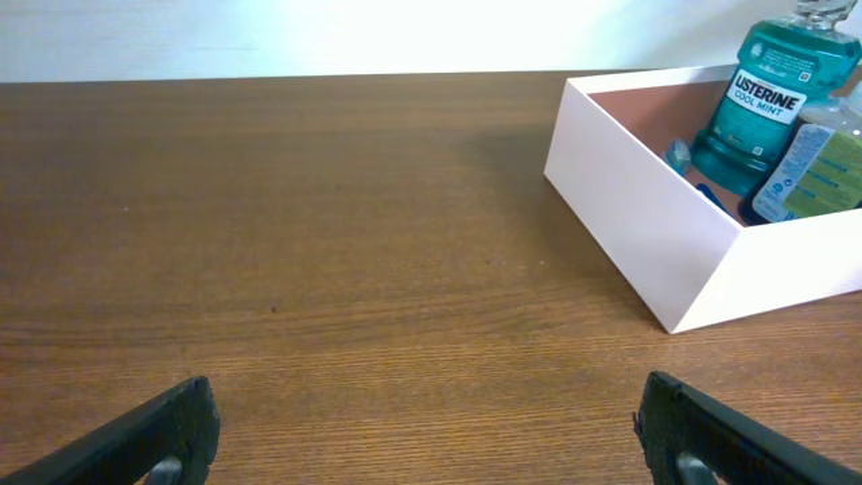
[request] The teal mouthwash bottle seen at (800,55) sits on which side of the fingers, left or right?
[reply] Right
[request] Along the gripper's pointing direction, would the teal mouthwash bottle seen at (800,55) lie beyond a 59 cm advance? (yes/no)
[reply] No
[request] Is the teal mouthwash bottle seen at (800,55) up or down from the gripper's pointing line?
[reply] Up
